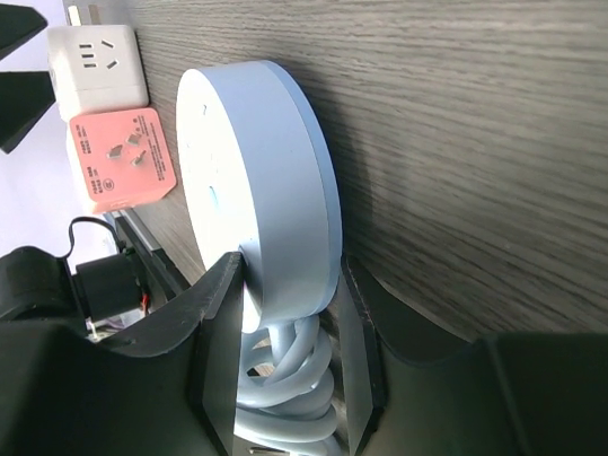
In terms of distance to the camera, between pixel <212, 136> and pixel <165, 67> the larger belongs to pixel <165, 67>.
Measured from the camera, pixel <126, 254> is 47 centimetres away.
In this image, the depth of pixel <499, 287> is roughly 11 centimetres.
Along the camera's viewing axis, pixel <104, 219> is 63 centimetres out.
